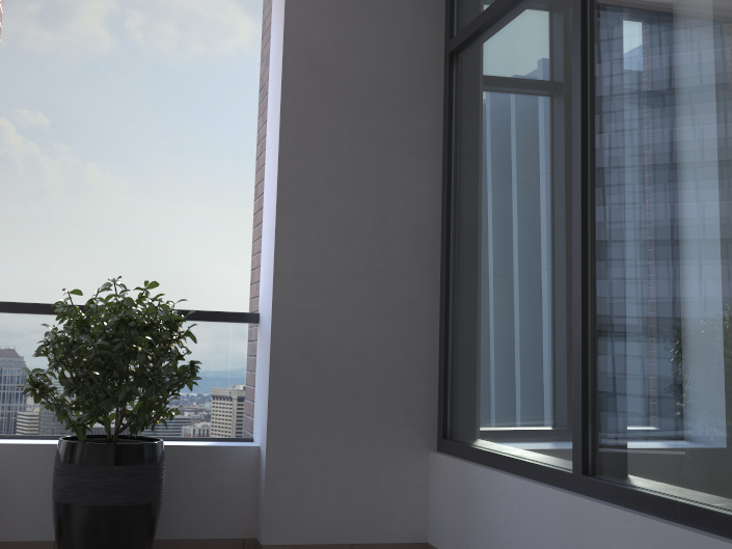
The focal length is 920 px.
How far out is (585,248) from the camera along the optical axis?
3056 mm

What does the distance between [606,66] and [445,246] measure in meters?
1.43

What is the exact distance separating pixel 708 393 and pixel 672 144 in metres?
0.71

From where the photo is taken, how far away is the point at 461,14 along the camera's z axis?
168 inches

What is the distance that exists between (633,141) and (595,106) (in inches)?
11.0

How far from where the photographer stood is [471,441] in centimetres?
391

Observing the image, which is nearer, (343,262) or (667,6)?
(667,6)

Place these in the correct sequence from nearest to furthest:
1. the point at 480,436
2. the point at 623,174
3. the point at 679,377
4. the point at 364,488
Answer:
1. the point at 679,377
2. the point at 623,174
3. the point at 480,436
4. the point at 364,488

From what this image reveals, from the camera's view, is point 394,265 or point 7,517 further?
point 394,265

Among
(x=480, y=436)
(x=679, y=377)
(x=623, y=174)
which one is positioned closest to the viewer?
(x=679, y=377)

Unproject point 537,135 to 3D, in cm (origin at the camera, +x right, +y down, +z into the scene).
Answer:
(64, -52, 346)

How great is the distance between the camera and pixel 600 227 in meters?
2.99

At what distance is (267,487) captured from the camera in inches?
157

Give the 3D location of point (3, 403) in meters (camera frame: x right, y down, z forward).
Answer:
(-1.60, 0.57, 4.05)

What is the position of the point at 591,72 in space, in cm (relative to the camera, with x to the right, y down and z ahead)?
(75, -68, 309)

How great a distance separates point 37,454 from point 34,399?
0.46 metres

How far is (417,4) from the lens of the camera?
14.4ft

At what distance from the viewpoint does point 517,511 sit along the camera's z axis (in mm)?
3331

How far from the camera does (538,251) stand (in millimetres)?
3408

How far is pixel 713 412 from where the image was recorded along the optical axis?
2415 mm

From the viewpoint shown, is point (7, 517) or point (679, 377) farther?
point (7, 517)

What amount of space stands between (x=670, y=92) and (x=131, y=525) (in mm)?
2486

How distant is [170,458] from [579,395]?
1897 millimetres
